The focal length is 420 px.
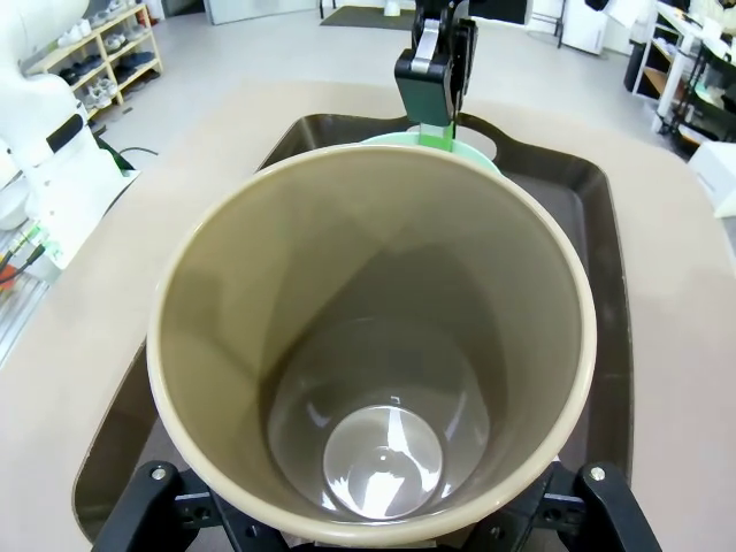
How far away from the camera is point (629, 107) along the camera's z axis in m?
2.203

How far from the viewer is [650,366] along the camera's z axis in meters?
0.238

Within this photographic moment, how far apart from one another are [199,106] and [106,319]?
7.723 ft

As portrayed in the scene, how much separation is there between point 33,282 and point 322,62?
246.1 cm

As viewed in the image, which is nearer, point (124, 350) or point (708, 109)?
point (124, 350)

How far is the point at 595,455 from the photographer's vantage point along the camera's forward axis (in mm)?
199

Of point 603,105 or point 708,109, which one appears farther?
point 603,105

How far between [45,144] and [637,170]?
2.182ft

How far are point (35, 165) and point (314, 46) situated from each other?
277.1 centimetres

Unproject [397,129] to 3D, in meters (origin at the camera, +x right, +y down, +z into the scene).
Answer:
(0.022, -0.145, 0.368)

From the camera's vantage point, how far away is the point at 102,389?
0.781 feet

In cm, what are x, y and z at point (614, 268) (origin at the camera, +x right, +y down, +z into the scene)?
(17.0, -1.2, 26.0)

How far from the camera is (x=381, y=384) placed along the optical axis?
0.161 m

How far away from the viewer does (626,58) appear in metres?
2.782

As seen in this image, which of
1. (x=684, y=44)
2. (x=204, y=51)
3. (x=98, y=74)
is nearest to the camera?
(x=684, y=44)

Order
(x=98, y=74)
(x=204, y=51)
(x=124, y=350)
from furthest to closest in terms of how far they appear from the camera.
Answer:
(x=204, y=51) → (x=98, y=74) → (x=124, y=350)

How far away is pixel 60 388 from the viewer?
237mm

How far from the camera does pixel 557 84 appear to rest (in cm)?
232.4

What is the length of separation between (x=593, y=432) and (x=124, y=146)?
8.253ft

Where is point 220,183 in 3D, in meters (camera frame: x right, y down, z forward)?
(-0.141, -0.094, 0.361)

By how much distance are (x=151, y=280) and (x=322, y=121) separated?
8.37 inches

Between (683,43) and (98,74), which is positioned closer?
(683,43)

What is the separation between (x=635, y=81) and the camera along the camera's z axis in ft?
7.442
